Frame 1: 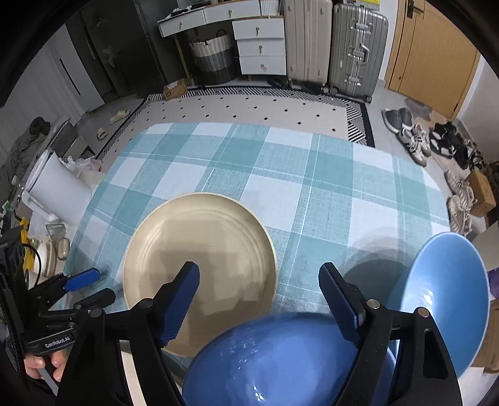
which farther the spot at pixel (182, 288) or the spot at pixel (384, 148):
The spot at pixel (384, 148)
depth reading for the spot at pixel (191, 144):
34.3 centimetres
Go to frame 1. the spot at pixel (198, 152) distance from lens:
33.0 centimetres
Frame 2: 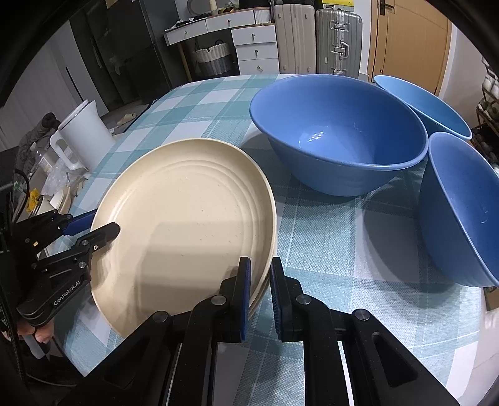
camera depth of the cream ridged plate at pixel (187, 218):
16.8 centimetres
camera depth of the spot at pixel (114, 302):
12.3 centimetres
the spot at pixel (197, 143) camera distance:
17.8 centimetres
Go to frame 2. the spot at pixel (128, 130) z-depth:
37.8 centimetres
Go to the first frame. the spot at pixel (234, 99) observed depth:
125.1 centimetres
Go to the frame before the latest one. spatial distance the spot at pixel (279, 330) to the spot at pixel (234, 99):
149.2 centimetres
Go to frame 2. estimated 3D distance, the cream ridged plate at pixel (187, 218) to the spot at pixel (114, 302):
11.1 centimetres
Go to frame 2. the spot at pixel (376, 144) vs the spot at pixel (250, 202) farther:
The spot at pixel (376, 144)
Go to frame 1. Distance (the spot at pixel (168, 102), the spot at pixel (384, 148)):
177.8 centimetres
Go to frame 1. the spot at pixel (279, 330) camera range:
11.4 centimetres
